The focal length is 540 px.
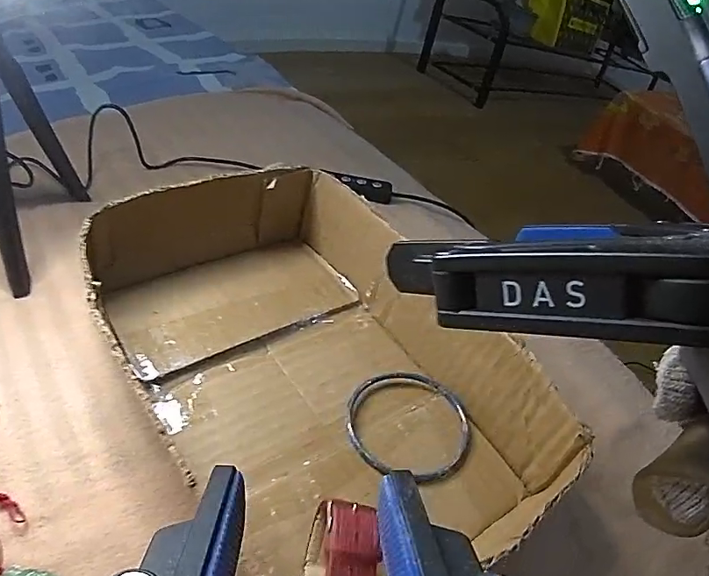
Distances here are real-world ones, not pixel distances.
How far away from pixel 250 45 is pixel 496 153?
0.922m

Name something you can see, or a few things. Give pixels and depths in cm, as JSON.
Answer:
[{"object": "red watch", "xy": [351, 566], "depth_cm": 17.1}]

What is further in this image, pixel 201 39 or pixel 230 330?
pixel 201 39

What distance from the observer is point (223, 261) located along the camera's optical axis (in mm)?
360

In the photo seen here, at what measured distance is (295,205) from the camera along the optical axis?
0.376m

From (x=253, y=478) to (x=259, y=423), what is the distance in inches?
1.27

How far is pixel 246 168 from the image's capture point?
0.478 metres

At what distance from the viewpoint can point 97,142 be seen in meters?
0.470

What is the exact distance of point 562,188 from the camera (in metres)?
1.440

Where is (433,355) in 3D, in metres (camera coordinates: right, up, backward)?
(0.048, -0.040, -0.321)

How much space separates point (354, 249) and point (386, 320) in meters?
0.052

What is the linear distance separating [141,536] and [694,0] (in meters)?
0.278

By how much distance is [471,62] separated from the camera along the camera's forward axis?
217.0 centimetres

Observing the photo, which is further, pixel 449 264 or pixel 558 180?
pixel 558 180

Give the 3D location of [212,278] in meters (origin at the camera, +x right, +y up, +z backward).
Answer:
(-0.092, 0.007, -0.345)

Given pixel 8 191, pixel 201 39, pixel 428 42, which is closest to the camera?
pixel 8 191

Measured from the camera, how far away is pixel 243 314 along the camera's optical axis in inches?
12.80

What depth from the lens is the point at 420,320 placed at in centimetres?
32.5
